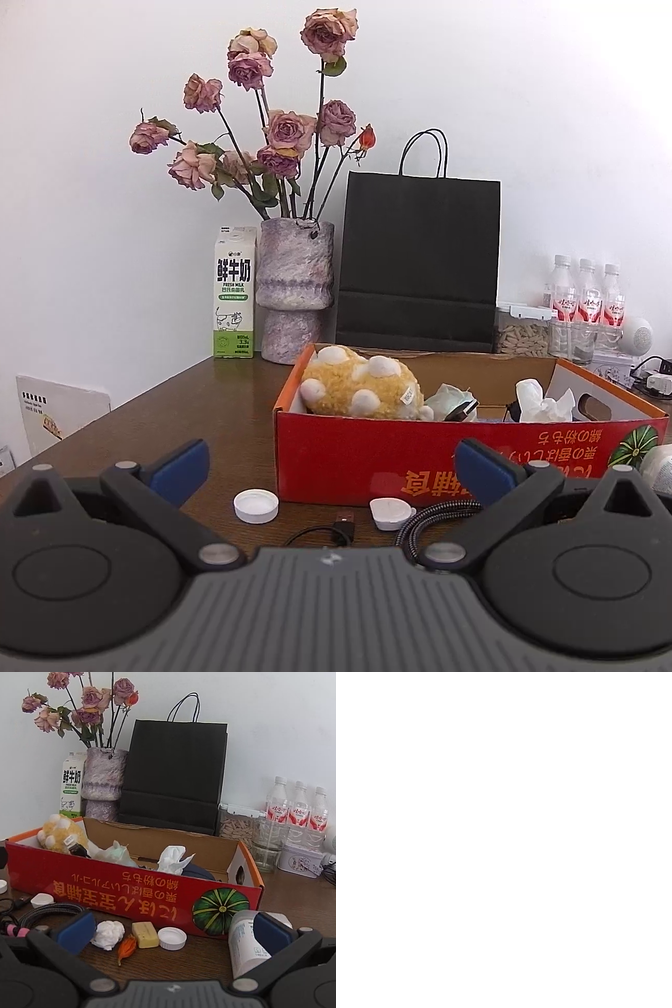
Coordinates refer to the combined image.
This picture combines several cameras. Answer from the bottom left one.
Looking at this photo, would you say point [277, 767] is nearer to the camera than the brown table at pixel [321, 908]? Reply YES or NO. NO
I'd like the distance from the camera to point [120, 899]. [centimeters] About 25.8cm
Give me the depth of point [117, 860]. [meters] About 0.316m
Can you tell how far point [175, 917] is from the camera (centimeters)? About 25.2cm
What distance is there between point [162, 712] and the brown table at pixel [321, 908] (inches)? About 25.9in
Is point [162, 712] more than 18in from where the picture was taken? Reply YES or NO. YES
